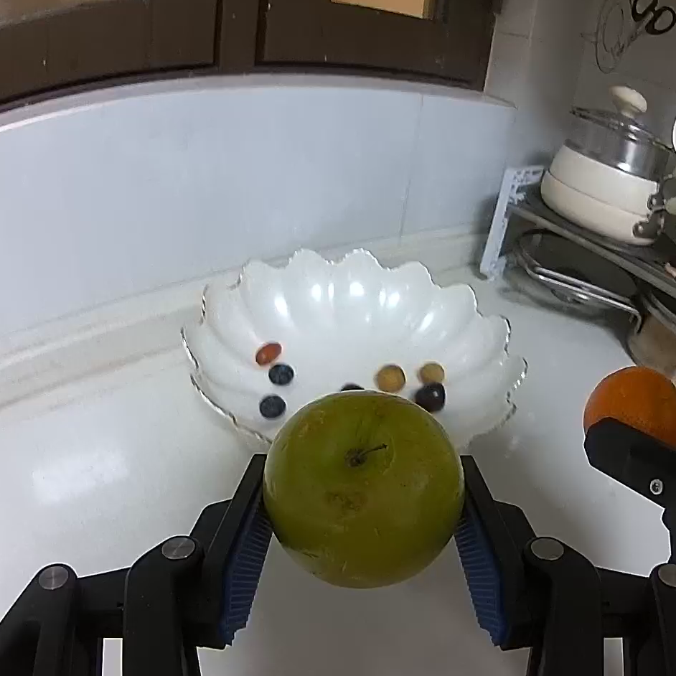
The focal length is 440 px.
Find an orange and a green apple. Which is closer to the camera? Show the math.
Orange: pixel (636, 404), depth ≈ 13.6 cm
Green apple: pixel (364, 486), depth ≈ 8.7 cm
Comparison: 8.7 < 13.6
Closer to the camera: green apple
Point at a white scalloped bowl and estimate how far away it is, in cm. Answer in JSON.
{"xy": [360, 303], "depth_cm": 47.1}
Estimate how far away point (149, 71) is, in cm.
31.8
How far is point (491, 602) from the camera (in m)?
0.070
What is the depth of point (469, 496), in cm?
9.9
